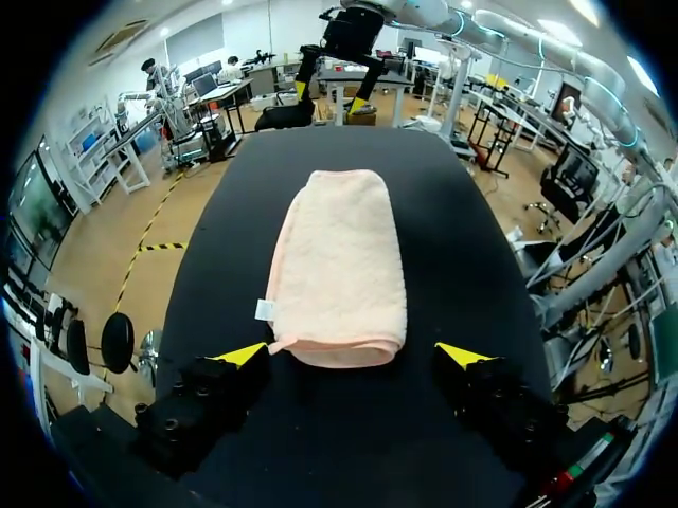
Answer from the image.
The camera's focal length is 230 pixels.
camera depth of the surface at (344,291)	29.1cm
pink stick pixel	not in this picture
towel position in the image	(339,266)
